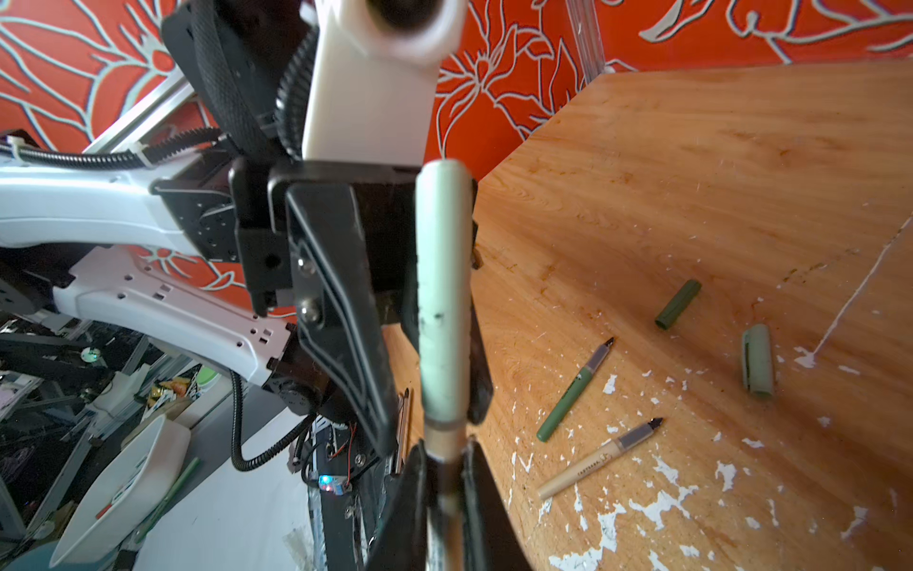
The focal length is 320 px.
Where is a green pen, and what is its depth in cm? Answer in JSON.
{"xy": [585, 375], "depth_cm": 32.1}
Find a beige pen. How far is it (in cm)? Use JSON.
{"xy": [613, 448], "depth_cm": 27.1}
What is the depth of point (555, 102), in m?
0.757
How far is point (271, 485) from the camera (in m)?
0.467
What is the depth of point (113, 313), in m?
0.300
